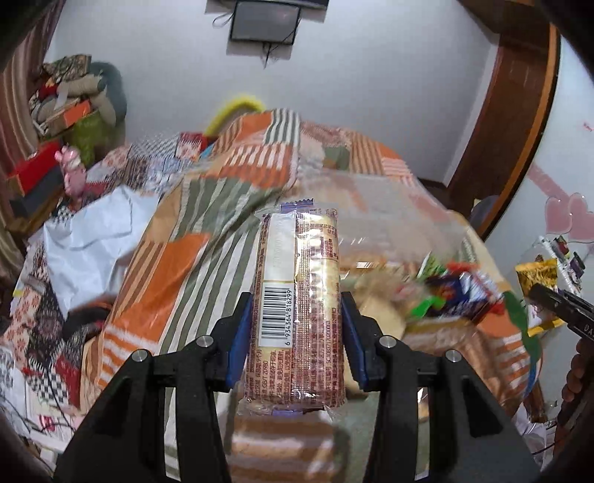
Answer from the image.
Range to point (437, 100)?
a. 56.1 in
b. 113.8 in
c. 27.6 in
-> a
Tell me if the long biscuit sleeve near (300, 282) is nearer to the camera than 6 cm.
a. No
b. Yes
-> a
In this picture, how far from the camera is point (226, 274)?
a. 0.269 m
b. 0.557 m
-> a
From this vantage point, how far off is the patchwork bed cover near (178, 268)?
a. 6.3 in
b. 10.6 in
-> b
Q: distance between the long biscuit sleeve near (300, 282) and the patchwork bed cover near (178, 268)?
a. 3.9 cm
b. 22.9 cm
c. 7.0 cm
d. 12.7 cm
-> b
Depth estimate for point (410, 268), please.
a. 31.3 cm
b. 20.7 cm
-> a
